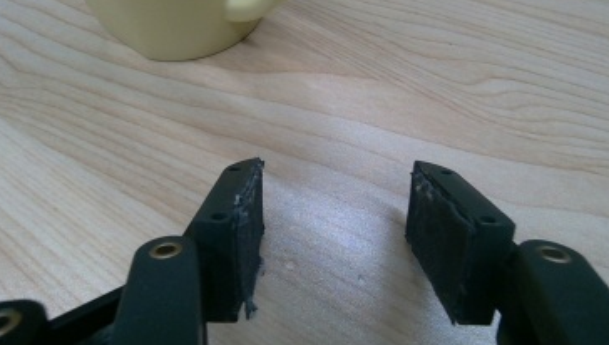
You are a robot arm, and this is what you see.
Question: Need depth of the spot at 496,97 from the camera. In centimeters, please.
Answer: 13.7cm

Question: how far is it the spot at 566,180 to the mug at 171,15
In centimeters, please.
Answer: 14.4cm

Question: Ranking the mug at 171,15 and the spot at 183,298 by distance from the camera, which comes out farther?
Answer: the mug at 171,15

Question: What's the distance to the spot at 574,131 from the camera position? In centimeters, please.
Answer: 12.9cm

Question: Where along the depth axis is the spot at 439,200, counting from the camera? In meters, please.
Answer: 0.080m

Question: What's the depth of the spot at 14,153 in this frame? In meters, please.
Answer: 0.124m

